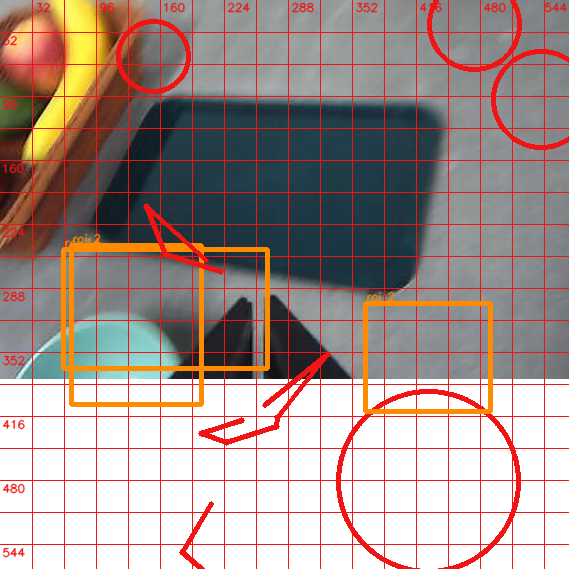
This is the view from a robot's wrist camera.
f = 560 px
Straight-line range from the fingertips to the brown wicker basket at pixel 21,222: 355 mm.
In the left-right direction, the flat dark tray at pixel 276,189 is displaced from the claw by 17 mm right.
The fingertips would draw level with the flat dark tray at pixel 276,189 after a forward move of 304 mm.
